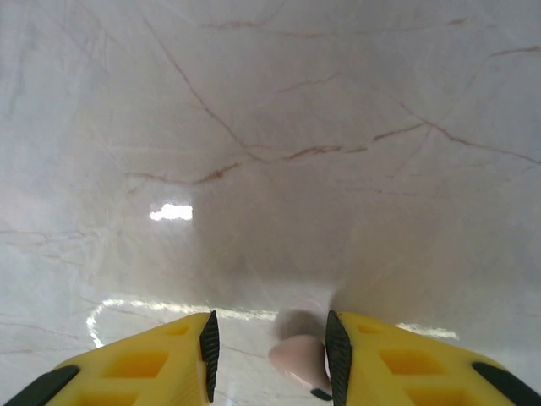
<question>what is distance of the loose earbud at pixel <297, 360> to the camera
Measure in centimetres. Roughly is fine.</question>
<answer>Close to 9 centimetres.</answer>
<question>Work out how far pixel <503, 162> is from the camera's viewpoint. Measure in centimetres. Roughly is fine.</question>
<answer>About 6 centimetres from the camera.</answer>
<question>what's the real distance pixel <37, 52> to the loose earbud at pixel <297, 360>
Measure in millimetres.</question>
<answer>97 millimetres or so.</answer>
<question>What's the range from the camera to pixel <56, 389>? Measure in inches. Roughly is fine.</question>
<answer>2 inches, roughly.</answer>
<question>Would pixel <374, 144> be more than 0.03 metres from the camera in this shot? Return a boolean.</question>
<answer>True</answer>
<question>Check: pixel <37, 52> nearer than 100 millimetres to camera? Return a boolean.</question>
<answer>True</answer>
